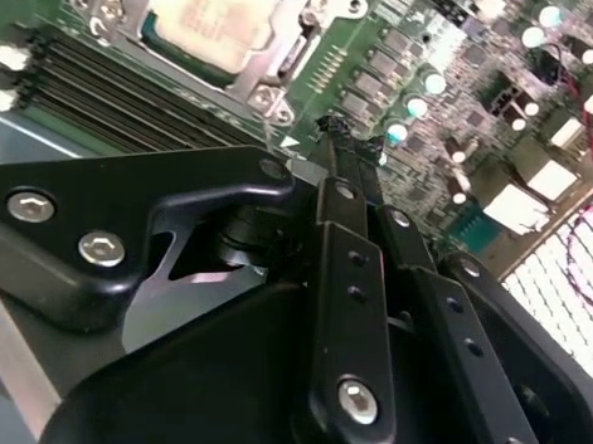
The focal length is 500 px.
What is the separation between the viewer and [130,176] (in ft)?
0.290

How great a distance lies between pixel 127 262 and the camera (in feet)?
0.237

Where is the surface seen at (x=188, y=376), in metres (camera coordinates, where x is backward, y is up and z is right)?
(-0.065, -0.020, -0.014)

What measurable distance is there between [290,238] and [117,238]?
46mm

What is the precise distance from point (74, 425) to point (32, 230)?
28mm

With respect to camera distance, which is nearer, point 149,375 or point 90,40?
point 149,375

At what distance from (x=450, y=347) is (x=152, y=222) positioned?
2.07 inches

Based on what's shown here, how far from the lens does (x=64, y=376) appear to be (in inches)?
2.61

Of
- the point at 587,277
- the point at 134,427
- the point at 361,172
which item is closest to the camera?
the point at 134,427

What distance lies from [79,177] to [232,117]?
5.73 inches

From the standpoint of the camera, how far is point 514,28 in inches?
7.64

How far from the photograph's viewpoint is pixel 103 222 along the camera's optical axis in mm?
77

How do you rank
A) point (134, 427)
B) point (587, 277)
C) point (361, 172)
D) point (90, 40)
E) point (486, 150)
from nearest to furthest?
point (134, 427) < point (361, 172) < point (587, 277) < point (90, 40) < point (486, 150)

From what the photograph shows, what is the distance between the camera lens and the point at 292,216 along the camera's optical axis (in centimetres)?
11.2

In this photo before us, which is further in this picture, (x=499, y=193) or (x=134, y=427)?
(x=499, y=193)

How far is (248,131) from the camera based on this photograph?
22.5cm

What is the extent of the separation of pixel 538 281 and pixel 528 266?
0.033 feet

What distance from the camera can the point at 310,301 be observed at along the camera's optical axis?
0.267 feet

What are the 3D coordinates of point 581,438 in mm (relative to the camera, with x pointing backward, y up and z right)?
(-83, -36, 47)

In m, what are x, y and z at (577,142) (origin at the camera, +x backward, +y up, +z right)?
(-0.205, 0.033, 0.118)

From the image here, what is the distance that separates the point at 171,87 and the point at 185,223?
13.6 centimetres

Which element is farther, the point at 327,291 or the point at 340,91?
the point at 340,91

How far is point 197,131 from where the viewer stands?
0.736ft
